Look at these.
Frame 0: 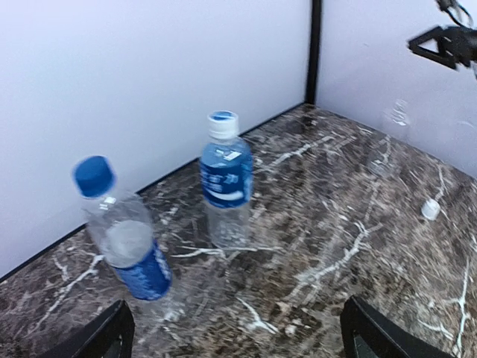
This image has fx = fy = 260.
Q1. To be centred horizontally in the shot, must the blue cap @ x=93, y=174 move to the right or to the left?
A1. right

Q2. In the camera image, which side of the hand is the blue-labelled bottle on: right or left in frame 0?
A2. left

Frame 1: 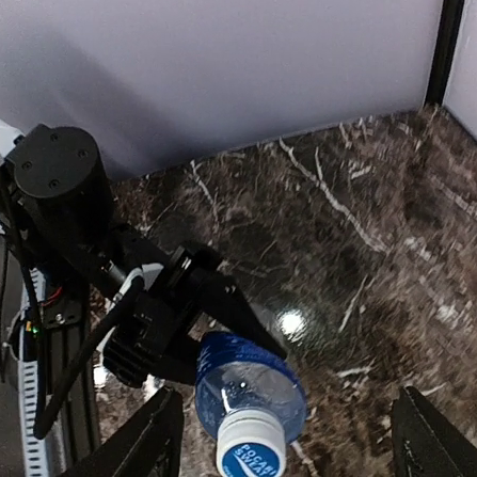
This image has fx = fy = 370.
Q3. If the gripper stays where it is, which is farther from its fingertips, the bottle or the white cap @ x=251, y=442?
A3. bottle

